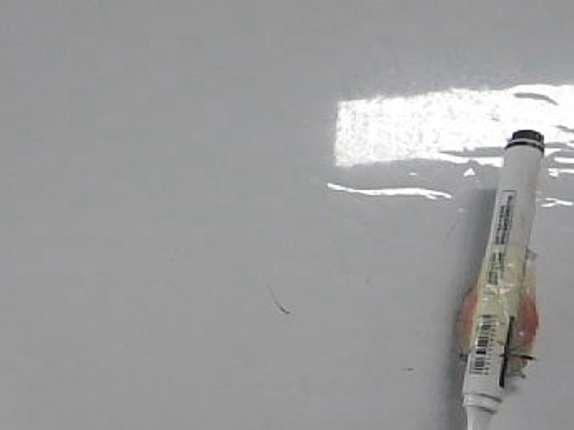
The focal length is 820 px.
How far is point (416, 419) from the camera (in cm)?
32.3
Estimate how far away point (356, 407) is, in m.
0.324
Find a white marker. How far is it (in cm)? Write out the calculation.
Position in the image: (501, 279)
Endpoints: (477, 294), (519, 302)
Apparent size = sqrt((519 - 477)**2 + (302 - 294)**2) = 43 px
Actual size ~ 1.6 cm
Distance = focal length * actual size / apparent size = 820 * 1.6 / 43 = 30.5 cm
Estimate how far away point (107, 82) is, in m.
0.380
